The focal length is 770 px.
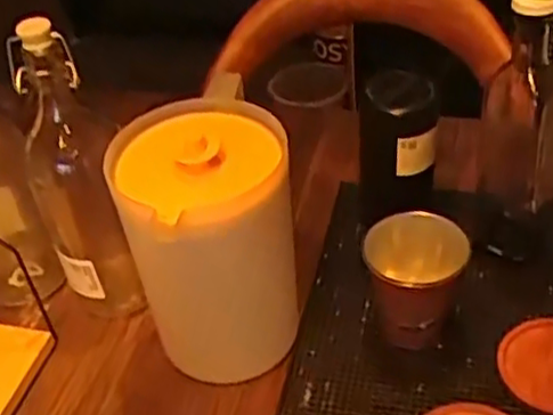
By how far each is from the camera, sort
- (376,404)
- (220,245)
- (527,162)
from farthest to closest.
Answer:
(527,162) → (376,404) → (220,245)

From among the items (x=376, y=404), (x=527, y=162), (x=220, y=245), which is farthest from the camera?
(x=527, y=162)

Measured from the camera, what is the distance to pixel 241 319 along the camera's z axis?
0.620 meters

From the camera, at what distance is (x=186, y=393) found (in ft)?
2.204

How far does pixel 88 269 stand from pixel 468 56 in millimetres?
666

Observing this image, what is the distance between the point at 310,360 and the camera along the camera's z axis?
0.688m

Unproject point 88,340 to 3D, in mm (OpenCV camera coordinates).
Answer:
(-180, 127, 740)

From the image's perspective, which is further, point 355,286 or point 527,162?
point 527,162

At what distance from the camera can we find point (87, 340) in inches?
29.15

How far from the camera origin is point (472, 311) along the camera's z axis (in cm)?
71.3

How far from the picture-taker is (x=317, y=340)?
705 mm

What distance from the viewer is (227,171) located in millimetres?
579

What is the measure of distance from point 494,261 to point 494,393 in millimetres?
132

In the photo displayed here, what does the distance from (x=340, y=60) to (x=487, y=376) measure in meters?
1.625

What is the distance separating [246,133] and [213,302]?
13.6 centimetres

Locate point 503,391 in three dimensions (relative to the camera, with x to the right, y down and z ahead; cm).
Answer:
(18.6, 15.1, 62.7)

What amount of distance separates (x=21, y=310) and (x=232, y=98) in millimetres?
312

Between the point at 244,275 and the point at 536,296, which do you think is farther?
the point at 536,296

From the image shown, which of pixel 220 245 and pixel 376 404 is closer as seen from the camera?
pixel 220 245

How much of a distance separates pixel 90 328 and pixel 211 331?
170mm

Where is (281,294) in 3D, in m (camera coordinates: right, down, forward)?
(0.004, 0.070, 0.614)

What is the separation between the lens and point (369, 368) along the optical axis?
2.198ft

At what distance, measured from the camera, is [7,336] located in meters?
0.704
